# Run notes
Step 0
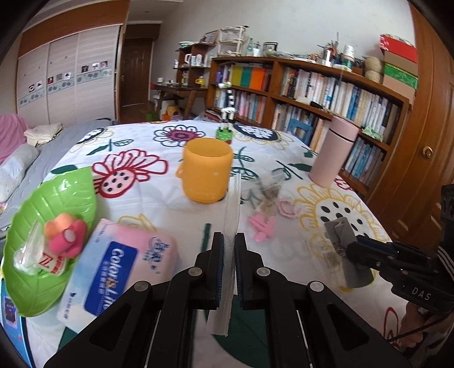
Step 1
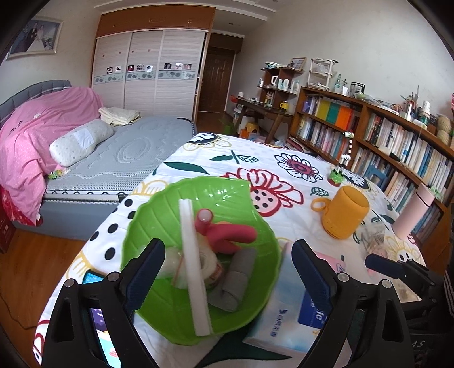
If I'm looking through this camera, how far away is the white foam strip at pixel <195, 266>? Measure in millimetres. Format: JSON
{"estimate_mm": 140}

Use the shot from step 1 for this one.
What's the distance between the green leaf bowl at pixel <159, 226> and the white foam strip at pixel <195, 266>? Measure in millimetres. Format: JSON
{"estimate_mm": 101}

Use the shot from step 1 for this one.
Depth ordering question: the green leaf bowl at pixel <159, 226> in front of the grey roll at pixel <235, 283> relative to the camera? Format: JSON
{"estimate": false}

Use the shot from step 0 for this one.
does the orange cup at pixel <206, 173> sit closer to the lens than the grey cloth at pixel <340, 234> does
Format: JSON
{"estimate": false}

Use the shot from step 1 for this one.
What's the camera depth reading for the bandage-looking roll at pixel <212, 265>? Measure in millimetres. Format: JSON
{"estimate_mm": 153}

